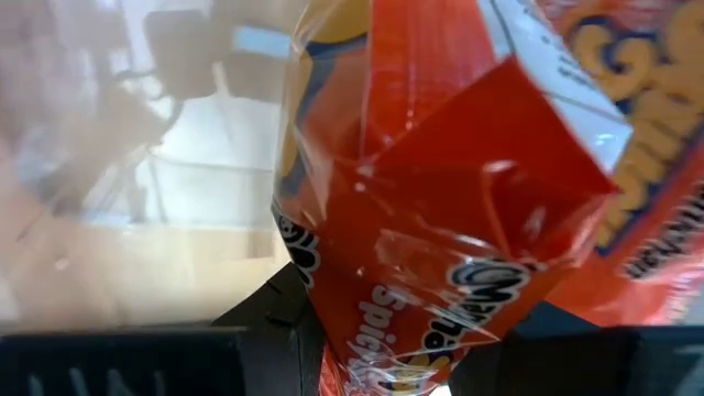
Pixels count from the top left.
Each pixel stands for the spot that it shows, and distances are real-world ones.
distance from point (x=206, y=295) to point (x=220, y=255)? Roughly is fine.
0.03m
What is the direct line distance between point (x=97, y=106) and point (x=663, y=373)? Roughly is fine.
0.18m
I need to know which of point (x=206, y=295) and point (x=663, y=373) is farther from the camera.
point (x=206, y=295)
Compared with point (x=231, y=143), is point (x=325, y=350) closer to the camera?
yes
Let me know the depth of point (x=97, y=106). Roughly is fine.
0.15m
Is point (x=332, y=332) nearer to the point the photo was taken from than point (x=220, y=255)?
yes
